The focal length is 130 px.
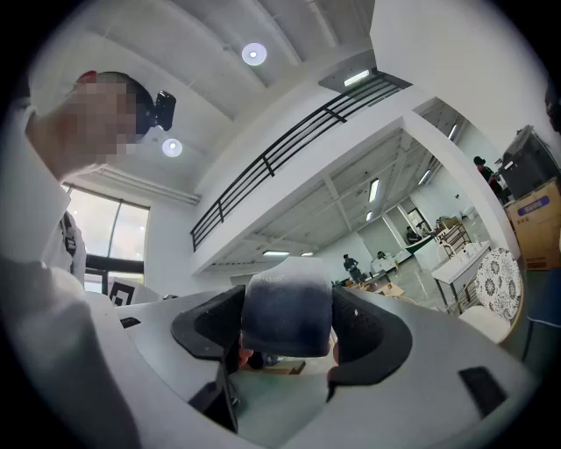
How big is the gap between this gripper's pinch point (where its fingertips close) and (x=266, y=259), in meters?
5.174

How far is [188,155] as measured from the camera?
3382mm

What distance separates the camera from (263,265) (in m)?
5.391

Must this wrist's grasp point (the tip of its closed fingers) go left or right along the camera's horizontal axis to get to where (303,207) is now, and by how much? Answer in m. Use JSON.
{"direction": "right", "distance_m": 0.386}

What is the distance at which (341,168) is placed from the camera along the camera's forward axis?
209.0 centimetres

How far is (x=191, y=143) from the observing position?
3.127m

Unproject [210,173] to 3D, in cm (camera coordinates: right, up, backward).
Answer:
(-221.8, 149.8, -348.7)

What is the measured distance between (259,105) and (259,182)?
8.831 ft

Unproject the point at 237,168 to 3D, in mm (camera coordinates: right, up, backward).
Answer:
(-1166, 1321, -2949)

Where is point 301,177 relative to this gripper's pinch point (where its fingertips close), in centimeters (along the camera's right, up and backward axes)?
(22.8, 67.0, -160.4)

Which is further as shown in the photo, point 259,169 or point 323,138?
point 259,169

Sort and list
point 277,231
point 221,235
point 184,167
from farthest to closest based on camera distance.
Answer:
point 184,167 → point 277,231 → point 221,235

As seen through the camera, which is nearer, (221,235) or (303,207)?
(221,235)

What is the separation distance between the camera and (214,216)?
295.8 cm

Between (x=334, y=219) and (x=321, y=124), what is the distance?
283.1 centimetres

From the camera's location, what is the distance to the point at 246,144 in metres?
2.976

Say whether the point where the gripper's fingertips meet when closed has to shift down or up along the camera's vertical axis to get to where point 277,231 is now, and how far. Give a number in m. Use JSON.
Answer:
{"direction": "down", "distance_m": 0.132}

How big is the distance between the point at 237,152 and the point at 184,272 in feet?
10.972

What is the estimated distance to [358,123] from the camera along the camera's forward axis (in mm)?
1423

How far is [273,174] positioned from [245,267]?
3.612 metres

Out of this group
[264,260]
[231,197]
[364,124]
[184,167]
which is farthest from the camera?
[264,260]

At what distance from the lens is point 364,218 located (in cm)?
556.9

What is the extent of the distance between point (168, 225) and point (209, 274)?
1760 mm

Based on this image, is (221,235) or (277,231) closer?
(221,235)

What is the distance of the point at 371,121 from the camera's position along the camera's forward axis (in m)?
1.333

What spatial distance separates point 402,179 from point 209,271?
6.648 metres

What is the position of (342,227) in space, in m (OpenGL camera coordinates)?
(2.327, -0.165, -5.171)
